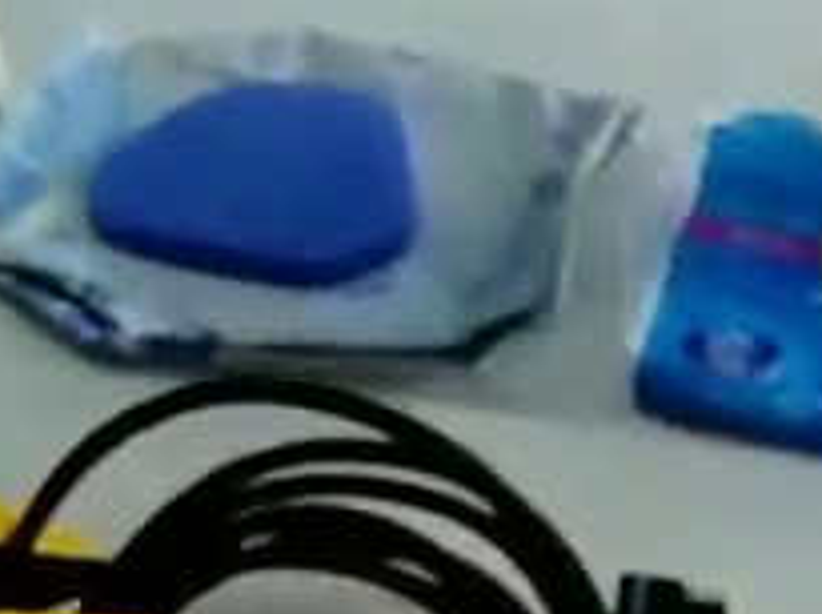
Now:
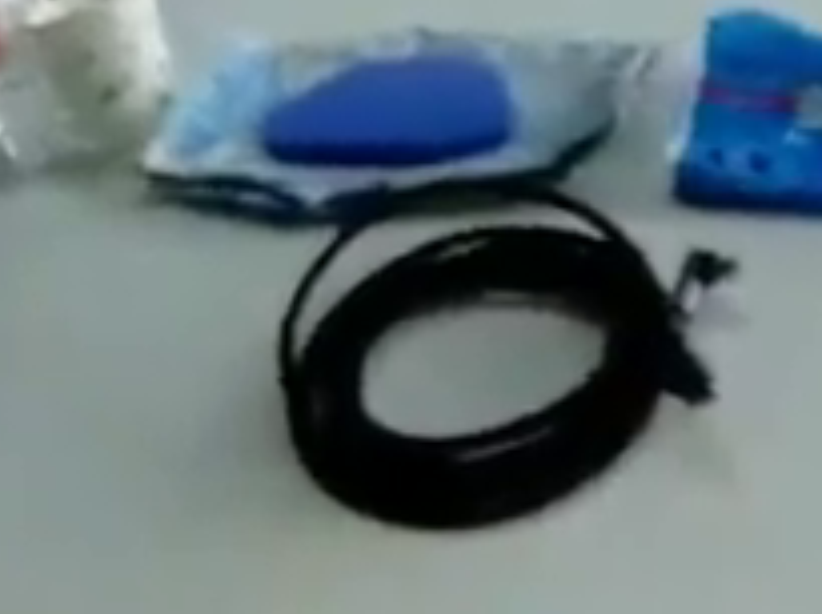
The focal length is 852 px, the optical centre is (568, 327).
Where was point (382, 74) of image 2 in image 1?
[255, 108]
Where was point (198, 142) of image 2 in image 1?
[12, 196]
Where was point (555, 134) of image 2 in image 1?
[469, 275]
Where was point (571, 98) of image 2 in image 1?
[500, 199]
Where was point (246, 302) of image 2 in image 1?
hidden
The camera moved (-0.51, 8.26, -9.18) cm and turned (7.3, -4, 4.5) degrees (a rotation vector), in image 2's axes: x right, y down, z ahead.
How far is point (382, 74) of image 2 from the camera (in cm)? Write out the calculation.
In image 1: (255, 108)
Lens distortion: too large to triangulate
Estimated depth ~ 35.5 cm
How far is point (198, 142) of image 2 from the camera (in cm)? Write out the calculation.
In image 1: (12, 196)
Lens distortion: too large to triangulate
Estimated depth ~ 34.2 cm
